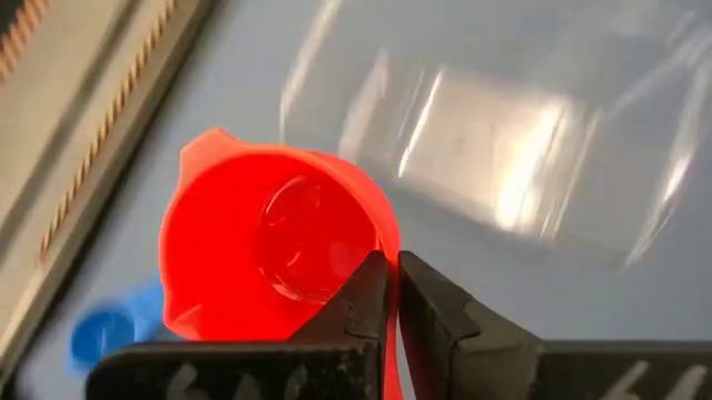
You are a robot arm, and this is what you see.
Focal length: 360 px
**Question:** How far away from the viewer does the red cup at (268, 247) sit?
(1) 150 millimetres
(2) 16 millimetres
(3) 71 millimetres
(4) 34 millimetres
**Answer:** (1) 150 millimetres

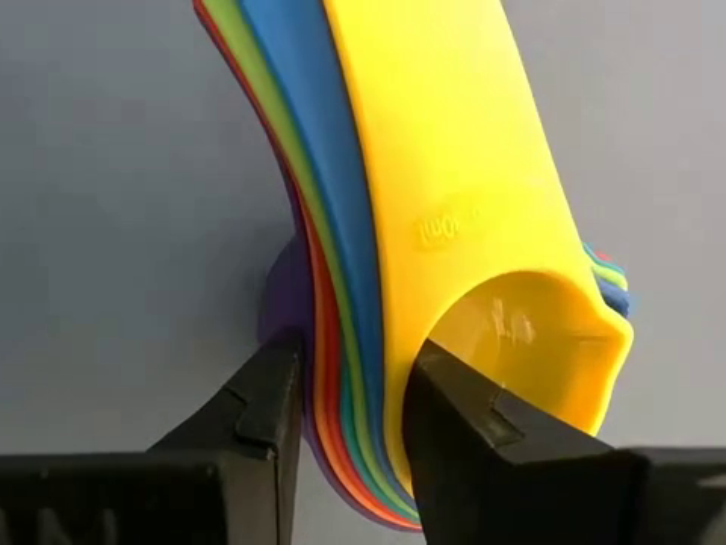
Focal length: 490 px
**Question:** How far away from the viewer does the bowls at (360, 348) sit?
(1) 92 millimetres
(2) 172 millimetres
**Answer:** (1) 92 millimetres

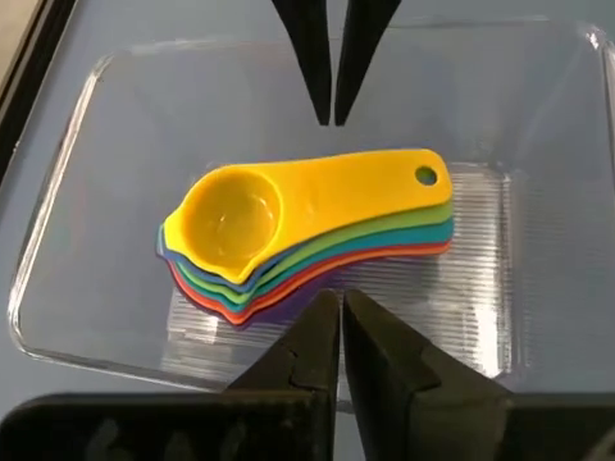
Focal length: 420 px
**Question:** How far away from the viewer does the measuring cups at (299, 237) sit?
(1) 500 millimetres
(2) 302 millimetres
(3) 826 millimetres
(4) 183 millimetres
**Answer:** (4) 183 millimetres

